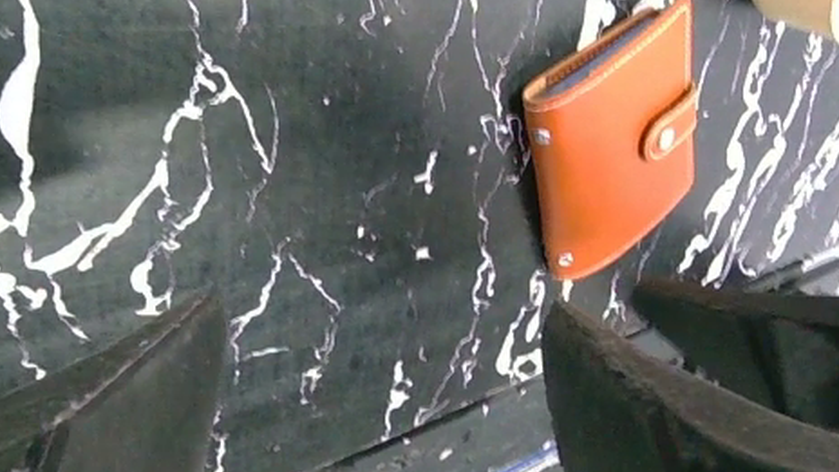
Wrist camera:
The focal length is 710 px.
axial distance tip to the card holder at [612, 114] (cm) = 11.7
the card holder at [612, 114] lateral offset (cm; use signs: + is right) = 8.4
